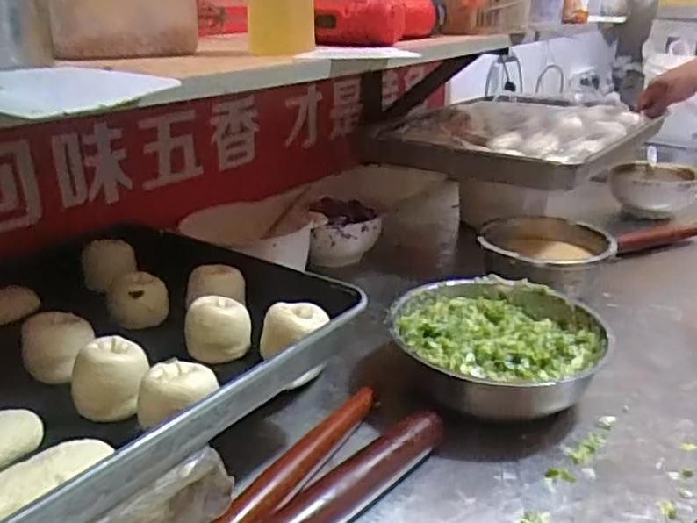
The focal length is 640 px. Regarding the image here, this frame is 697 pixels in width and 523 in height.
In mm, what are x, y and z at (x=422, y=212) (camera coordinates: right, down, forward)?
(153, -101, 1314)

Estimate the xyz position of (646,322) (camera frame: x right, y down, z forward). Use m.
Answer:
(0.412, 0.084, 0.880)

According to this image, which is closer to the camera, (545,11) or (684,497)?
(684,497)

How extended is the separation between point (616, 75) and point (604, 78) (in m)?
0.061

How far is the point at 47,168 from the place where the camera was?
0.769m

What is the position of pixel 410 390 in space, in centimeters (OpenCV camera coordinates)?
(6.5, 13.6, 67.1)

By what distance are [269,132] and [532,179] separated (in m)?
0.454

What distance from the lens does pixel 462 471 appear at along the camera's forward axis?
0.597m

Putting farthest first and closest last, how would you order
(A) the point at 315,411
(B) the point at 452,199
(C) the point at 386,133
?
(B) the point at 452,199
(C) the point at 386,133
(A) the point at 315,411

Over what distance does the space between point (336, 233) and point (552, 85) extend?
138.8 cm

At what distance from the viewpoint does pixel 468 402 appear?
24.77 inches

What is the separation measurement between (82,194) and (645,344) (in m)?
0.745

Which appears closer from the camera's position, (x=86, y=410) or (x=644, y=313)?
(x=86, y=410)

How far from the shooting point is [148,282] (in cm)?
65.3

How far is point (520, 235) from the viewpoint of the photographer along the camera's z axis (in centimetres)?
100.6

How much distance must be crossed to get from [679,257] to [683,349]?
0.363 meters

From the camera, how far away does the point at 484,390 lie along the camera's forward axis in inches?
24.30

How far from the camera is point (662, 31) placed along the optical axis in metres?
2.140

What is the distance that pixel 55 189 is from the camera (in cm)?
78.2

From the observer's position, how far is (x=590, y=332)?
71.1 cm

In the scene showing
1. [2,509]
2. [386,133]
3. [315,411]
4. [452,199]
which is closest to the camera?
[2,509]

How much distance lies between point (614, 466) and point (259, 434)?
0.341 metres

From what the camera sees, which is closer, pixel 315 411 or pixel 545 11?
pixel 315 411
